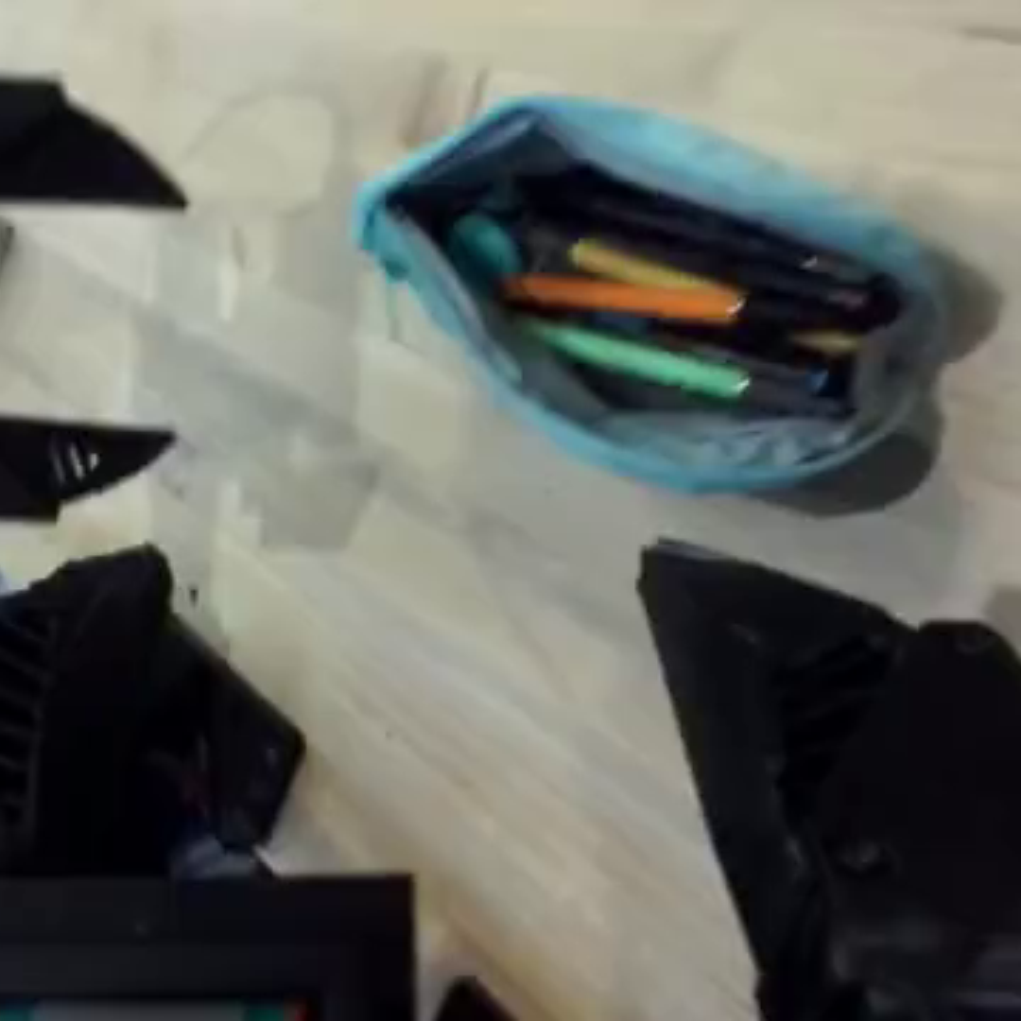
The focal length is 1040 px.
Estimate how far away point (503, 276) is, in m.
0.421
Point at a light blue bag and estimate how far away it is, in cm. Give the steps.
Pixel: (699, 452)
Opposite edges: (391, 174), (904, 417)
Size in pixels = sqrt((904 - 391)^2 + (417 - 174)^2) = 568 px
Real size ≈ 19.1 cm
Distance from the camera = focal length * real size / size in pixels = 1040 * 19.1 / 568 = 35.0 cm
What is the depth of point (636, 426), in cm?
35.3
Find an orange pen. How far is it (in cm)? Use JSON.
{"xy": [560, 293], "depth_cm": 39.5}
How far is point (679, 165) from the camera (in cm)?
30.8
